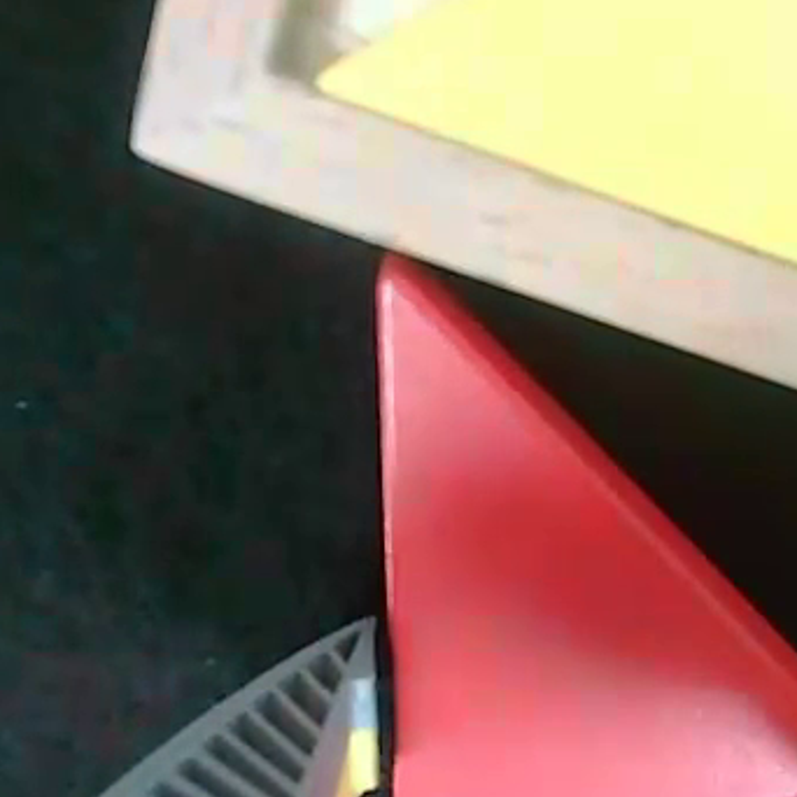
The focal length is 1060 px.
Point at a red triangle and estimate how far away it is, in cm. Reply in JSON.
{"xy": [604, 718], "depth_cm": 10.5}
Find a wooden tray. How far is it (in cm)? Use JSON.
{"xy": [252, 15], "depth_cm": 8.5}
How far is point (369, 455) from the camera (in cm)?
10.6
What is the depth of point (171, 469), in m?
0.108
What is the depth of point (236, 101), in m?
0.087
